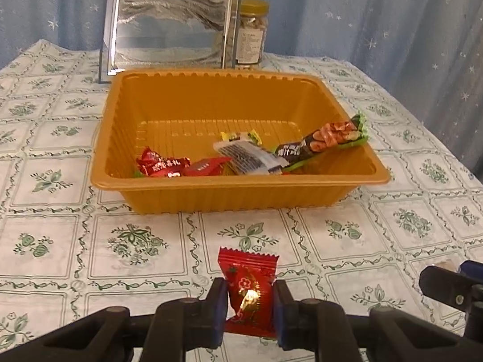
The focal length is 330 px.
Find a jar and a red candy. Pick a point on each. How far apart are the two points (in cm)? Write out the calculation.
Jar: pixel (254, 9), depth ≈ 50.5 cm
Red candy: pixel (249, 274), depth ≈ 15.6 cm
Difference in the image plane ≈ 37.3 cm
Depth difference = 50.5 − 15.6 = 34.9 cm
Distance = √(difference in the image plane² + depth difference²) = √(37.3² + 34.9²) = 51.1 cm
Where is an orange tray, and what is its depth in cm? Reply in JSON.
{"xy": [177, 112], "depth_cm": 40.9}
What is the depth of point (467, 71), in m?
0.959
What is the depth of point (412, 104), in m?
0.926
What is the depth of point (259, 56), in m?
0.577
